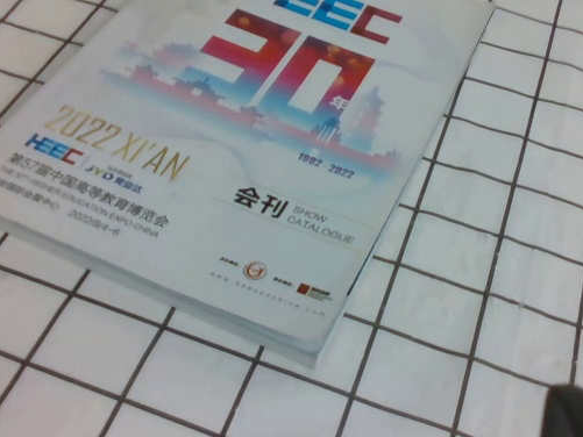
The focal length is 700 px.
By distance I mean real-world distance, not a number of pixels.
Q1. What's the straight distance from the point at (x=530, y=174) over to the point at (x=102, y=339)? Tell me briefly.
A1. About 10.0 in apart.

Q2. Are the camera and the point at (x=120, y=113) separated by more than 30 in? (Y/N)
A2. N

Q3. Which one is closer to the lens, the point at (x=530, y=174) or the point at (x=166, y=373), in this image? Tell me briefly.
A3. Closer: the point at (x=166, y=373)

